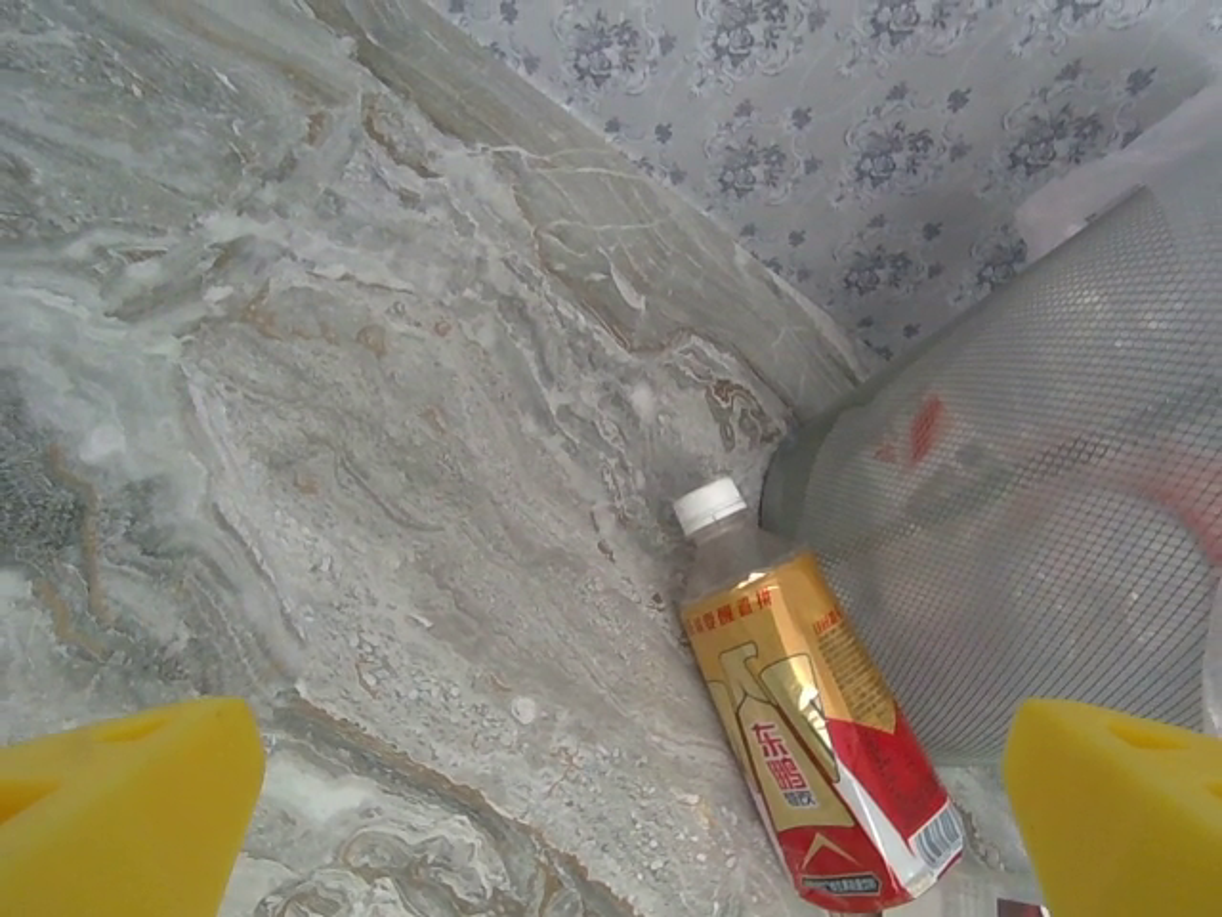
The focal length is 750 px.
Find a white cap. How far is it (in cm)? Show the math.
Location: (715, 501)
Edges: (678, 520), (738, 490)
Apparent size = sqrt((738 - 678)^2 + (520 - 490)^2) = 67 px
True size: about 3.0 cm
Depth = focal length * true size / apparent size = 750 * 3.0 / 67 = 33.6 cm
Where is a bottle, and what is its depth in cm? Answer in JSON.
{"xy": [860, 816], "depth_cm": 29.0}
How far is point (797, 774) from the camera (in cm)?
30.4
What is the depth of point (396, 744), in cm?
26.4
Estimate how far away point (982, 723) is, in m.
0.317
